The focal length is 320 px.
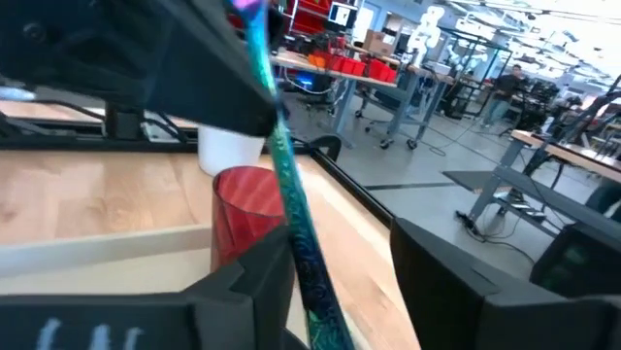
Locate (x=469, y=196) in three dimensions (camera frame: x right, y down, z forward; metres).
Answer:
(1.491, 0.190, 2.937)

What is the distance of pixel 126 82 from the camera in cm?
9.5

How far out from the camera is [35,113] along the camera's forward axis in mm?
523

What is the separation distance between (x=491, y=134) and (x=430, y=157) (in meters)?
1.981

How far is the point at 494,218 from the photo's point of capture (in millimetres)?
2660

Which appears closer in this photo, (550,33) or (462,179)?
(462,179)

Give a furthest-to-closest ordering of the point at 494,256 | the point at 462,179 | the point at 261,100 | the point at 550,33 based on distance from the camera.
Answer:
the point at 550,33 > the point at 462,179 > the point at 494,256 > the point at 261,100

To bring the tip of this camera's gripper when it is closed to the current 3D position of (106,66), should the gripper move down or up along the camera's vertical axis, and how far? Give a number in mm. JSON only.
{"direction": "up", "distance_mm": 52}

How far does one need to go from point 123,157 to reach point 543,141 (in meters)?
2.473

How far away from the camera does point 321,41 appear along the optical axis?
2.783 metres

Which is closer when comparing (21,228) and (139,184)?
(21,228)

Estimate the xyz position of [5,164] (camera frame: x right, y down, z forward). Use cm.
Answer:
(-39.5, -1.5, 40.2)

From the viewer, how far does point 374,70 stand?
294.5cm

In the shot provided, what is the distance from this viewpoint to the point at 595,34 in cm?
438.4

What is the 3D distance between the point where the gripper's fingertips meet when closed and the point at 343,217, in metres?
0.411

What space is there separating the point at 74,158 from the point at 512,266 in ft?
7.987

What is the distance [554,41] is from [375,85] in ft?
11.701

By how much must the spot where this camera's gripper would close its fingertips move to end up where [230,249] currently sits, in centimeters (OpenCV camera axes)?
(-8.3, 4.7, 17.4)

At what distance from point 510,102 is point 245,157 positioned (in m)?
5.799

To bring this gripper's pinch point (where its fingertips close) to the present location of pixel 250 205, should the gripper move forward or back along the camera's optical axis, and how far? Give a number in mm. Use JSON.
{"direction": "forward", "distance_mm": 228}

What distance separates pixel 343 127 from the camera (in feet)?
11.507

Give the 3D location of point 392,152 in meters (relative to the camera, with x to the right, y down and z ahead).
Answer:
(0.909, -0.271, 3.487)

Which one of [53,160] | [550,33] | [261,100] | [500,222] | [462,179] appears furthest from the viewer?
[550,33]

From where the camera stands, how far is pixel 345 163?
2.844m

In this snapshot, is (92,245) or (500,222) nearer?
(92,245)

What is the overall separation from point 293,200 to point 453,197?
9.877ft

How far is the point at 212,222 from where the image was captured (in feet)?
0.961
